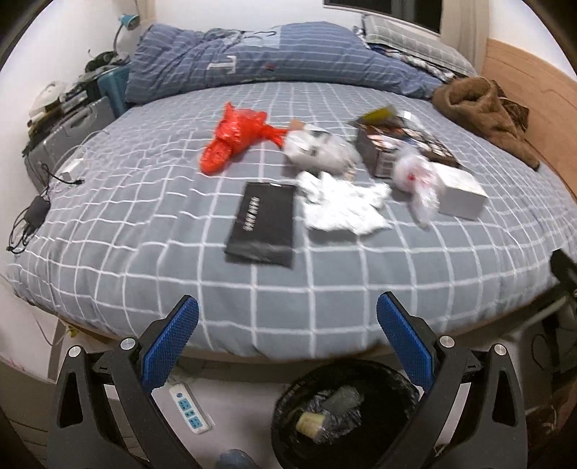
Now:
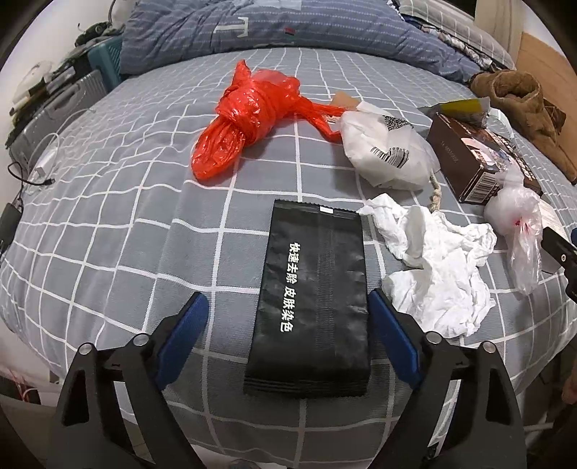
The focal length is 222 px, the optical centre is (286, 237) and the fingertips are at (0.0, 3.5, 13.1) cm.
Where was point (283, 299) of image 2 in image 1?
[246, 218]
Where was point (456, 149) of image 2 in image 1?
[367, 143]
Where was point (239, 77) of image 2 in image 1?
[227, 113]
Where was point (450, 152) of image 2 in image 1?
[365, 146]
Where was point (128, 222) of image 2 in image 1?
[159, 196]
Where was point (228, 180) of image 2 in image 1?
[221, 173]
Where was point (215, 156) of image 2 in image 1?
[214, 159]
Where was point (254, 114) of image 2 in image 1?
[236, 136]
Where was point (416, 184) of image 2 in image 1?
[332, 166]
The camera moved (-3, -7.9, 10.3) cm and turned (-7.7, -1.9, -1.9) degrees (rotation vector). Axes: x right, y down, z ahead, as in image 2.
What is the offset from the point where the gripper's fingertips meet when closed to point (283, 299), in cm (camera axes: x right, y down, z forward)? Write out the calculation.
Match in image 1: (246, 218)
Lens distortion: small
Corrected for the turn = (246, 218) rotated by (7.7, 1.9, 1.9) degrees = (254, 186)
Disparity in y = 186 − 299 = -113 px
Pixels from centre = 186 − 237 = -51 px
Depth = (focal length × move down − pixels from centre × move ahead) ÷ disparity = (222 × (-7.9) − (-51) × 10.3) ÷ (-113) = (-1753.8 − (-525.3)) ÷ (-113) = -1228.5 ÷ (-113) = 10.9 cm
Right of the camera = (x − centre x) × depth ÷ focal length = (283 − 286) × 10.9 ÷ 222 = -0.1 cm
Down from the camera = (y − centre y) × depth ÷ focal length = (299 − 237) × 10.9 ÷ 222 = 3.0 cm
From the fingertips = (right, down, depth) − fingertips = (-0.1, 3.0, 10.9) − (0.0, 3.5, 13.1) = (-0.1, -0.5, -2.2) cm
Between the fingers? yes
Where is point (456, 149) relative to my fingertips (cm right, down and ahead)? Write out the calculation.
Match in image 1: (367, 143)
Lens distortion: too large to triangulate
Depth by eye ≈ 14.7 cm
Right of the camera ≈ 15.6 cm
Down from the camera ≈ -8.1 cm
From the fingertips = (right, down, depth) − fingertips = (15.6, -8.1, 14.7) − (0.0, 3.5, 13.1) = (15.6, -11.6, 1.6) cm
Between the fingers? no
